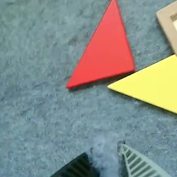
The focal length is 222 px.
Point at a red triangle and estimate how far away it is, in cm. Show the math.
Pixel: (104, 48)
Opposite edges: (89, 41), (134, 65)
Apparent span = sqrt((134 - 89)**2 + (65 - 41)**2) = 51 px
True span ~ 4.5 cm
Depth = focal length * true span / apparent span = 222 * 4.5 / 51 = 19.6 cm
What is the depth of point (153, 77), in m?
0.198
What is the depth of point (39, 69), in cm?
21.8
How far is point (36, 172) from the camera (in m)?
0.235
